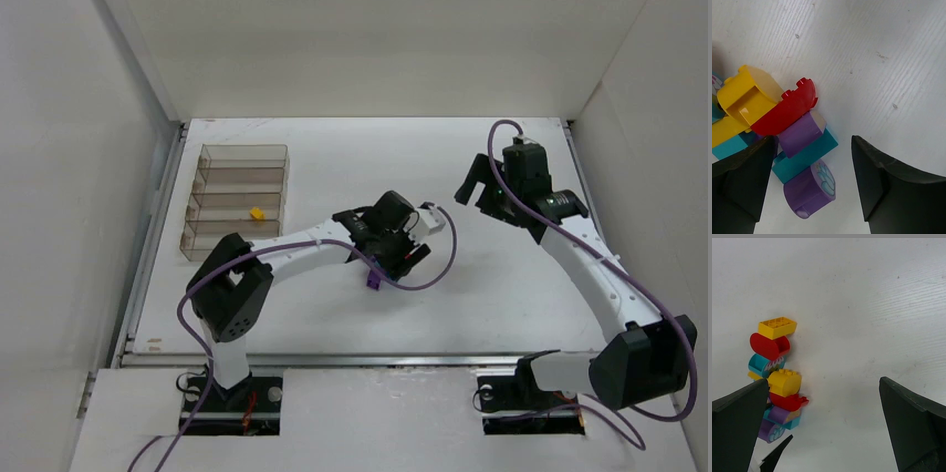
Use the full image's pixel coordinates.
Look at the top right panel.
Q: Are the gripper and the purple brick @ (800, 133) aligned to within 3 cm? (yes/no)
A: yes
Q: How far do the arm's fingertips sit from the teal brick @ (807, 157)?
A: around 2.7 cm
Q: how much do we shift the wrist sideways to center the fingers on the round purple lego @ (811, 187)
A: 0.1 cm to the left
